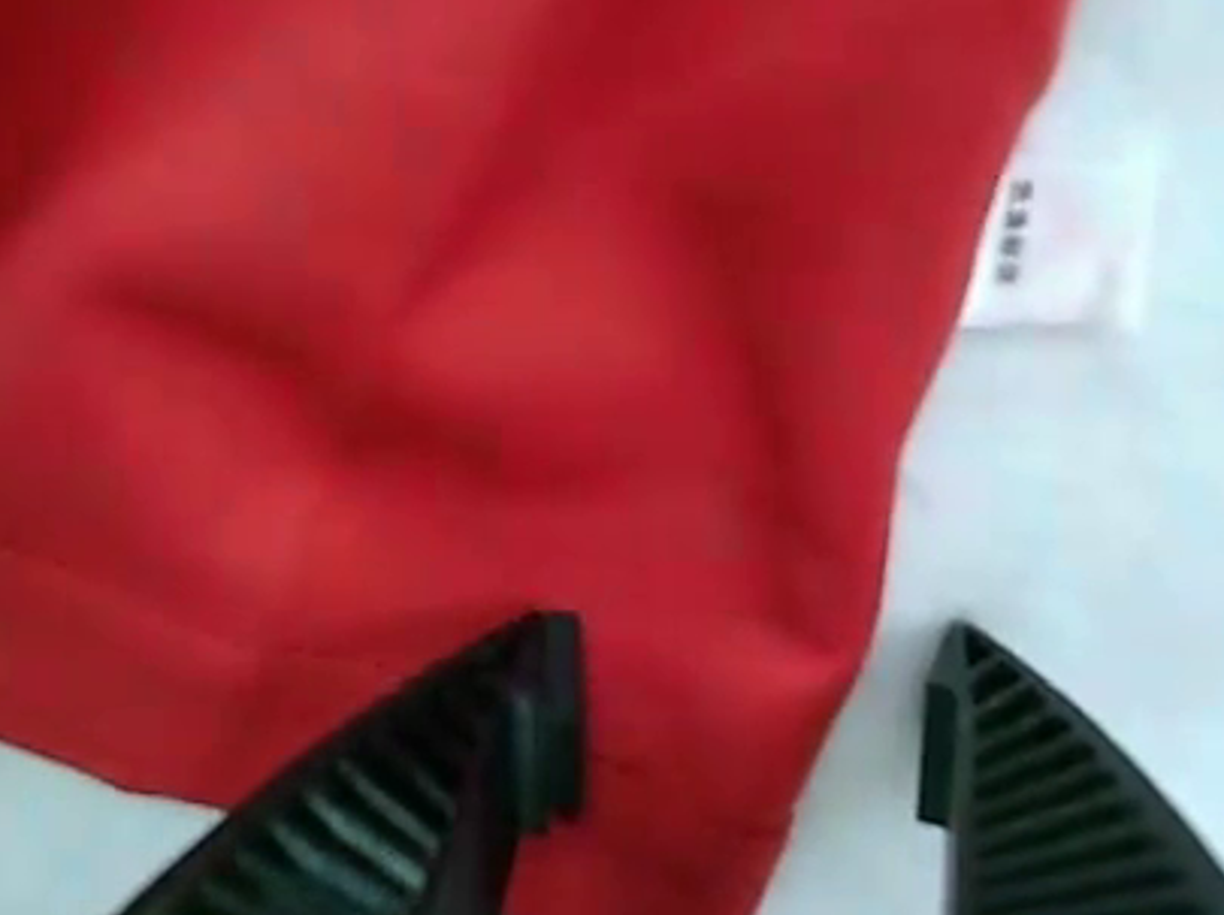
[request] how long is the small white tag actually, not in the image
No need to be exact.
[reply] 2 centimeters.
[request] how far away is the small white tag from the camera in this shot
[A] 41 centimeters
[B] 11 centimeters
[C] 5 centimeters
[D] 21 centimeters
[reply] B
